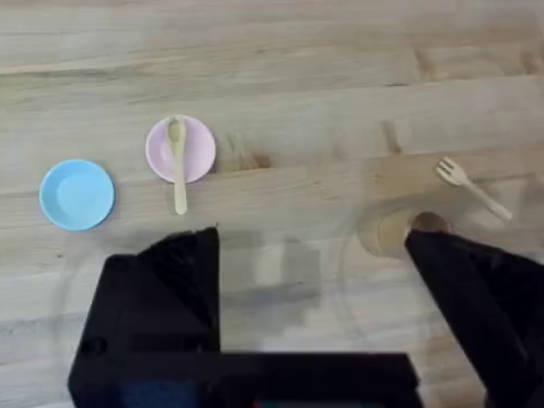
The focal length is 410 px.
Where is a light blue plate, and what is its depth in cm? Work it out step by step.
Position in the image: (76, 187)
Edge pixels: (50, 169), (102, 220)
Size in pixels = sqrt((102 - 50)^2 + (220 - 169)^2) = 73 px
Physical size ≈ 7.9 cm
Distance from the camera = focal length * physical size / size in pixels = 410 * 7.9 / 73 = 44.4 cm
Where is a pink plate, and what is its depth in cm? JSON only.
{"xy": [198, 159], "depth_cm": 47.2}
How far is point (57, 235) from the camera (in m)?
0.452
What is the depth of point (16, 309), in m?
0.439
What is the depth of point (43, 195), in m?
0.444
